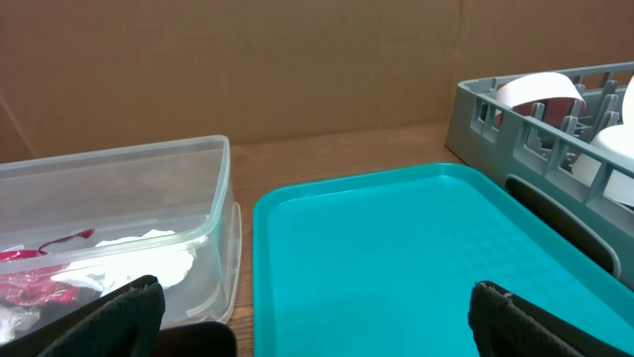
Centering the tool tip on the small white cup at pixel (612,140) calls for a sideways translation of 289 mm to the right.
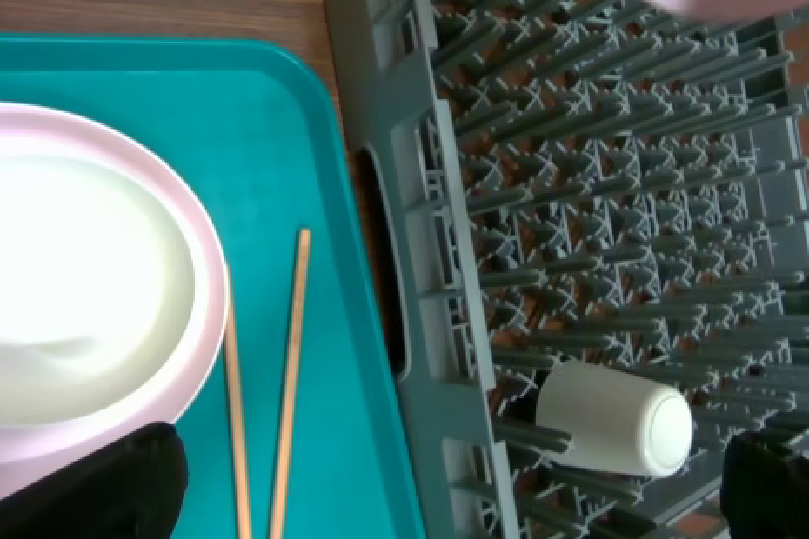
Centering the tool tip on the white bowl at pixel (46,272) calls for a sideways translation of 204 mm to the left.
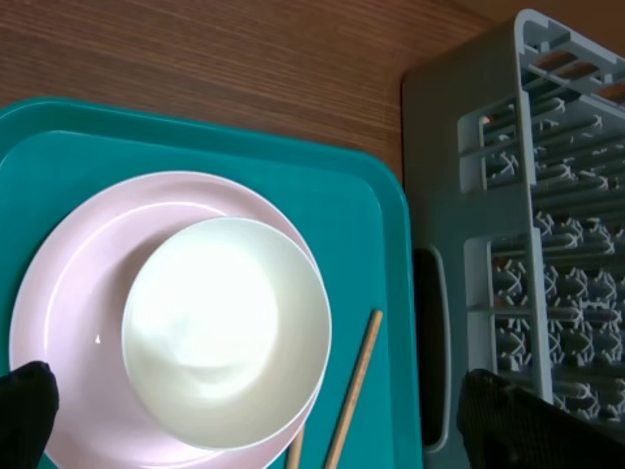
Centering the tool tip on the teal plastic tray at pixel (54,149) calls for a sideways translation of 118 mm to the left.
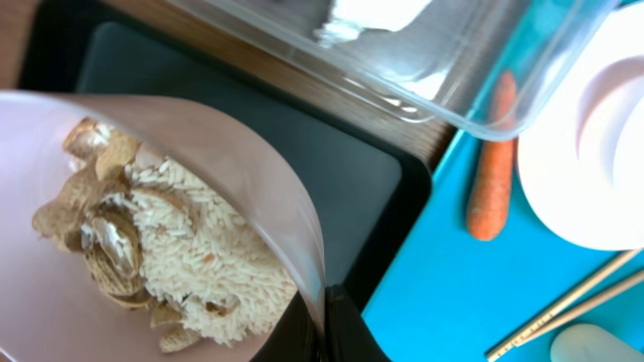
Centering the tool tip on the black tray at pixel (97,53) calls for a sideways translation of 161 mm to the left.
